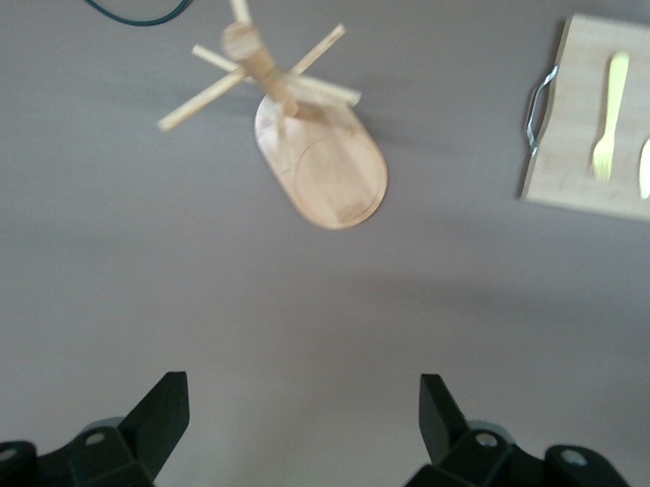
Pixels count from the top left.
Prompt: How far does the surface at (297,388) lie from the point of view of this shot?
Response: 62.3 centimetres

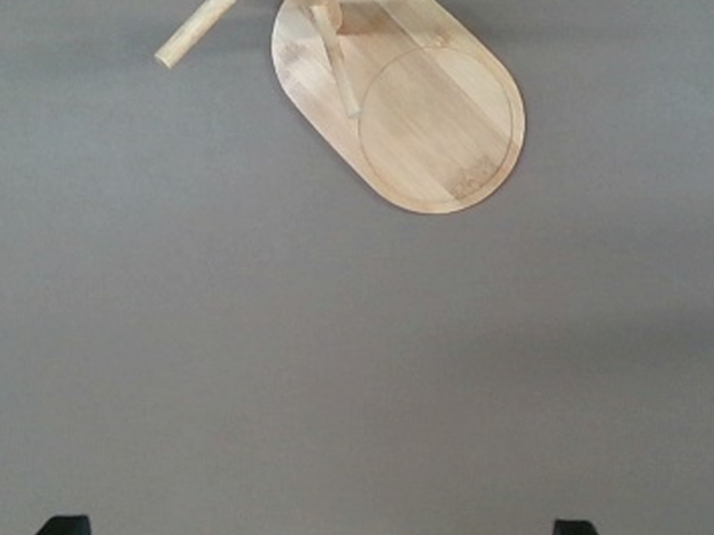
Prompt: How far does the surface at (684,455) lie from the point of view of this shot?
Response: 64.1 centimetres

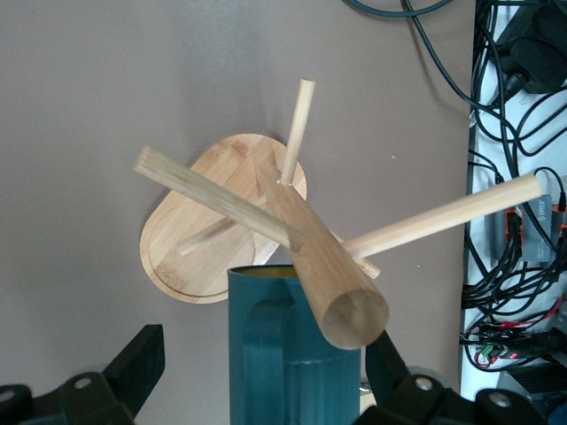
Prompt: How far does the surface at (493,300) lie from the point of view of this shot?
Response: 48.4 centimetres

